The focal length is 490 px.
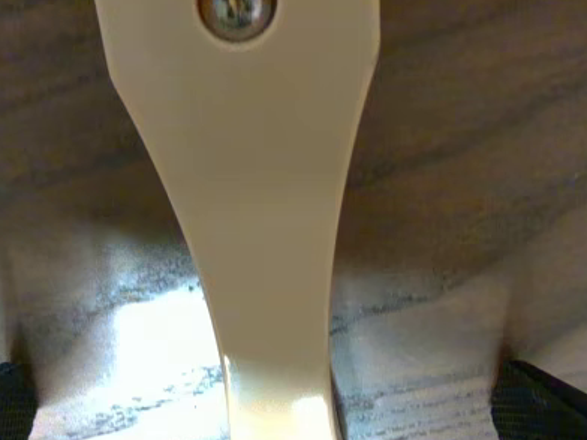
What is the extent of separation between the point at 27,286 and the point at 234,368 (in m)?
0.042

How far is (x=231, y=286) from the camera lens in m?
0.071

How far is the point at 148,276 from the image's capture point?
0.284 feet

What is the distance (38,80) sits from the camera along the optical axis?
74 mm

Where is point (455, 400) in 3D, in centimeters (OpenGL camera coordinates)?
(3.2, -3.6, -10.0)

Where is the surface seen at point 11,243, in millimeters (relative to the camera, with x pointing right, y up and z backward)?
(-50, -4, -83)

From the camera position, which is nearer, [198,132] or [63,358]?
[198,132]

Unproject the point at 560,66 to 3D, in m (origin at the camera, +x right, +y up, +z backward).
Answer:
(0.041, 0.024, -0.078)

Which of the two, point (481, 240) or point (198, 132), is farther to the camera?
point (481, 240)

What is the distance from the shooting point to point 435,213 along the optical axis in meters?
0.085

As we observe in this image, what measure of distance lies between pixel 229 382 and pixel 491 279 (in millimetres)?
50

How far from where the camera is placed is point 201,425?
0.325 ft

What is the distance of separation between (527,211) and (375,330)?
0.034 metres

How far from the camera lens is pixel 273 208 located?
66 millimetres

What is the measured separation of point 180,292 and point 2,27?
52mm

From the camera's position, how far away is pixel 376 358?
0.095 m

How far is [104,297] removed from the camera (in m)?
0.088

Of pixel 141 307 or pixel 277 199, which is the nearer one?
pixel 277 199

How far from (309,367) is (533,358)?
0.158 feet

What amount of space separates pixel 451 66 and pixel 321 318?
0.044 meters

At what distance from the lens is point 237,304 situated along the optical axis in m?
0.072
